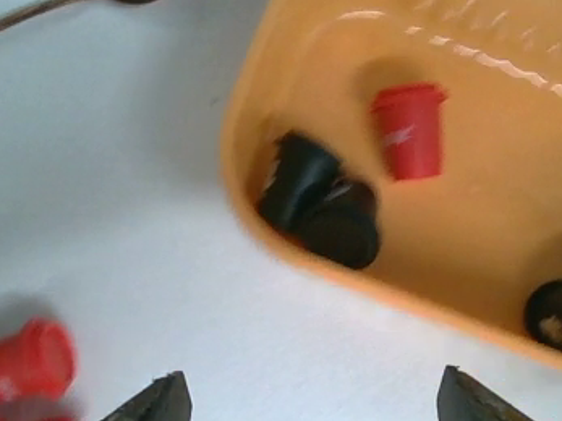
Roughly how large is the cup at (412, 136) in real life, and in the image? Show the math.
Actual size ≈ 4.3 cm
Edges: (408, 84), (416, 179)
Size in the image = √((416 − 408)² + (179 − 84)²) = 95 px
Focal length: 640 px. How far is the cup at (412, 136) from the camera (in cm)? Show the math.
Depth = focal length × actual size / size in the image = 640 × 4.3 / 95 = 29.0 cm
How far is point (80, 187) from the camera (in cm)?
30.9
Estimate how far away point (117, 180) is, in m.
0.310
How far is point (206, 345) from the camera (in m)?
0.306
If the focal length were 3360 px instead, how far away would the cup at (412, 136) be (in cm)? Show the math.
Depth = focal length × actual size / size in the image = 3360 × 4.3 / 95 = 152.1 cm
